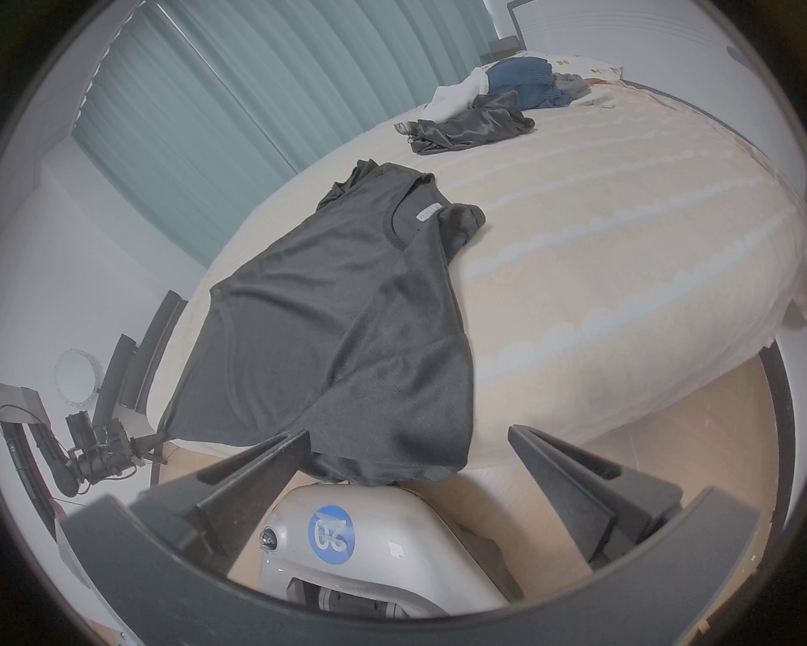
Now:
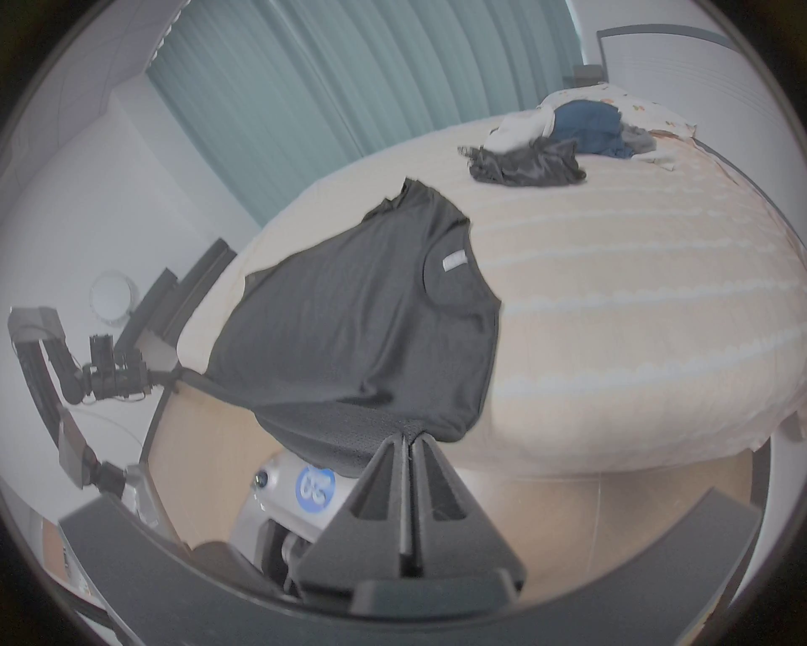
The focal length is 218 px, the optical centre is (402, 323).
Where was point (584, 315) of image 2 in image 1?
[595, 239]
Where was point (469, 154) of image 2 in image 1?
[408, 131]
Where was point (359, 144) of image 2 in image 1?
[291, 163]
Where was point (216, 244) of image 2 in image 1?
[167, 297]
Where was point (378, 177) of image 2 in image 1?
[318, 181]
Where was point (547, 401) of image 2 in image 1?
[601, 344]
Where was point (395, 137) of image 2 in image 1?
[327, 147]
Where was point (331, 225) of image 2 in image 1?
[276, 238]
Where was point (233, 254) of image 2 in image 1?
[186, 301]
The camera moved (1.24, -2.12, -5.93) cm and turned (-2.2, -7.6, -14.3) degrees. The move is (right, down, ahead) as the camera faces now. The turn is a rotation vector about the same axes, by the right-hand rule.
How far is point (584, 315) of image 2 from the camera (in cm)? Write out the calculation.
Same point in image 1: (595, 239)
Lens distortion: too large to triangulate
Depth: about 16.5 cm
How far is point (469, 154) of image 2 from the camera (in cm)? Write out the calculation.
Same point in image 1: (408, 131)
Lens distortion: too large to triangulate
Depth: about 38.3 cm
